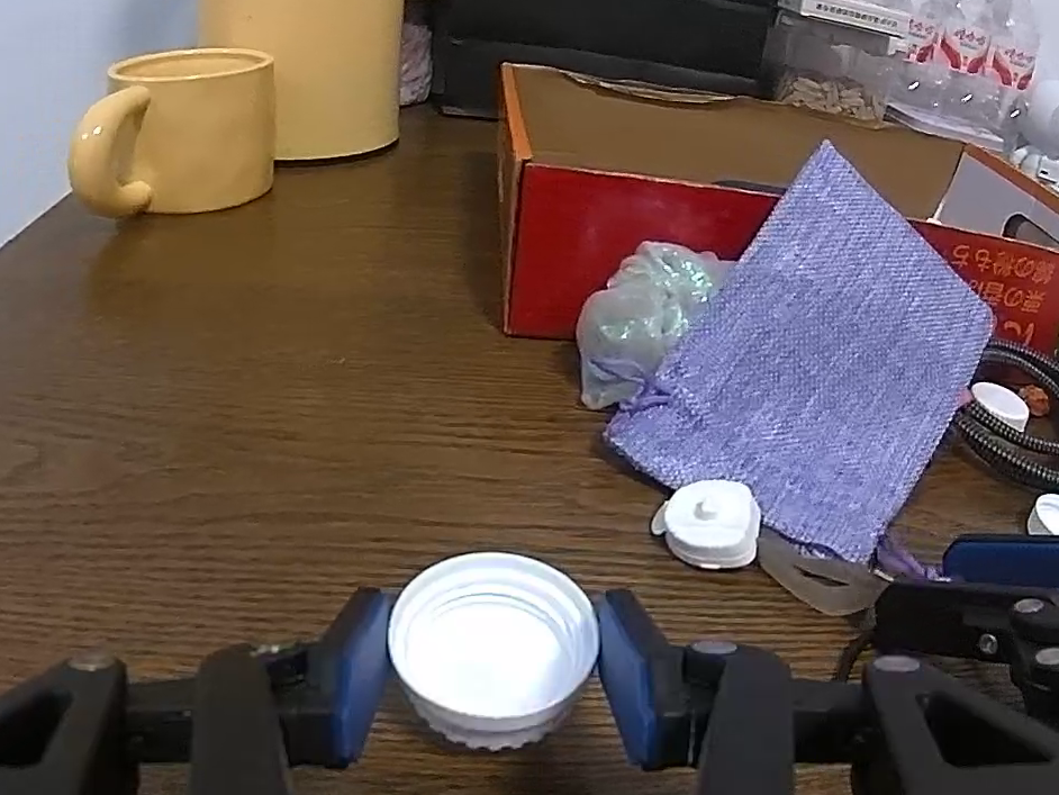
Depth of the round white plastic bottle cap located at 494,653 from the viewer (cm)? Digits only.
14.7

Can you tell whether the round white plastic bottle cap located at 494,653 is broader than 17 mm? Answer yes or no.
yes

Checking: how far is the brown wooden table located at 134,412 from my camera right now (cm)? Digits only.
26.5

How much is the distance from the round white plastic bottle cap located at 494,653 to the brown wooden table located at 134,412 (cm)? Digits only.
17.5

